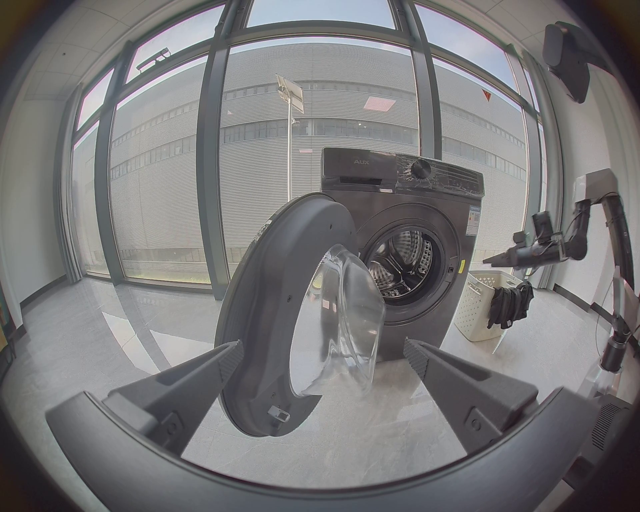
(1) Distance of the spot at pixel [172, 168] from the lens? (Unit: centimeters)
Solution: 98.0 centimeters
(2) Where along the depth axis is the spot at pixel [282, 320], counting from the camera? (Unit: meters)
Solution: 0.165 meters
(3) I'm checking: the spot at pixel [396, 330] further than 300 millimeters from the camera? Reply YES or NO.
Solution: YES
